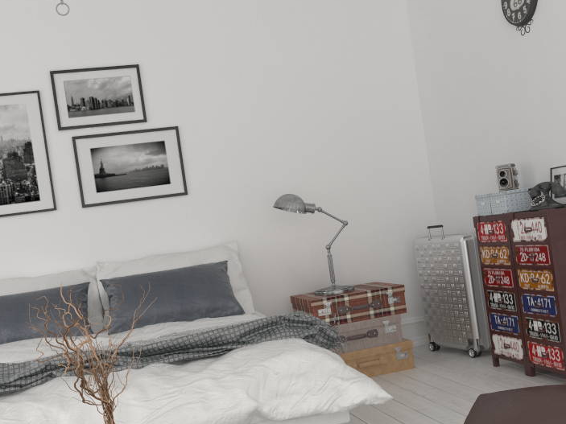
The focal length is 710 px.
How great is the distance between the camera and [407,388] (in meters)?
4.13

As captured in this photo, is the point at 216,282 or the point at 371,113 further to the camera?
the point at 371,113

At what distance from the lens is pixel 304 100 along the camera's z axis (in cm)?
530

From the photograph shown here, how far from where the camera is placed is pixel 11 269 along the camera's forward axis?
473 centimetres

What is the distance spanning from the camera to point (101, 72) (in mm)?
4946

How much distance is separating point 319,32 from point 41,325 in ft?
9.44

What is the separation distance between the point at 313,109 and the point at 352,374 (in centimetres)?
286

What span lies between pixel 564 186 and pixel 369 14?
2.24m

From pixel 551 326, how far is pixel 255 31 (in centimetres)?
292

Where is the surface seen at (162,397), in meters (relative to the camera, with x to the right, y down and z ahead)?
(-0.45, 0.70, 2.67)

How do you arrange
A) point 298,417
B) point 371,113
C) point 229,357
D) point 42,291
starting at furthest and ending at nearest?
point 371,113, point 42,291, point 229,357, point 298,417

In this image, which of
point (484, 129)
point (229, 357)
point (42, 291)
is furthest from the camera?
point (484, 129)

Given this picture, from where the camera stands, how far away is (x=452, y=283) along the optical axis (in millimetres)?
4799

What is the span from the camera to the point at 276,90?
525 cm

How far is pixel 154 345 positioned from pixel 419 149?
10.1 feet

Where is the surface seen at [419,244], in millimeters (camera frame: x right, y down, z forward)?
(978, 231, 5086)

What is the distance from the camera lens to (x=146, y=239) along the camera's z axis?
4961 mm

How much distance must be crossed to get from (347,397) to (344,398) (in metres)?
0.01

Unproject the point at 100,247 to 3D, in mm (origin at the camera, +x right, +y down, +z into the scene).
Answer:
(-1248, 243, 4880)

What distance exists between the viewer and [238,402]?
267 centimetres

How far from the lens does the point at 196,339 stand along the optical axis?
10.3ft

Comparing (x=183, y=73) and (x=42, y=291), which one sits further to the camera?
(x=183, y=73)

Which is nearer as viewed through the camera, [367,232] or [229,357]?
[229,357]
